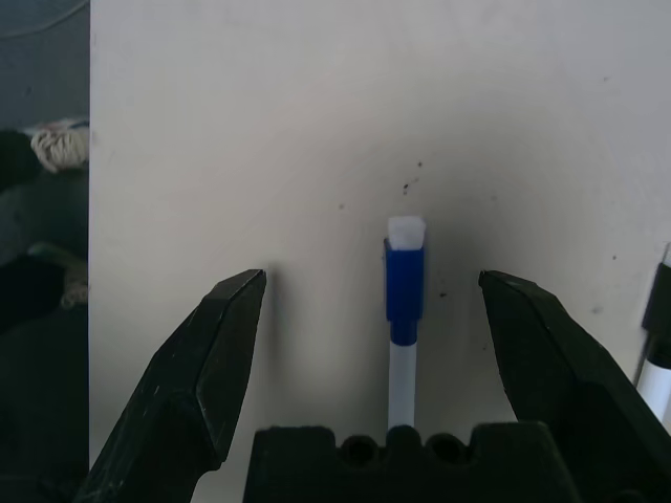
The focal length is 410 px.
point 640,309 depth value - 13 cm.
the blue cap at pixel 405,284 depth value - 13 cm.
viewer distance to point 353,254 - 13 cm.
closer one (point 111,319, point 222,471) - Point 111,319.
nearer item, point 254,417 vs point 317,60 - Point 317,60.
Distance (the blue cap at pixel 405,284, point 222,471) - 10 cm.
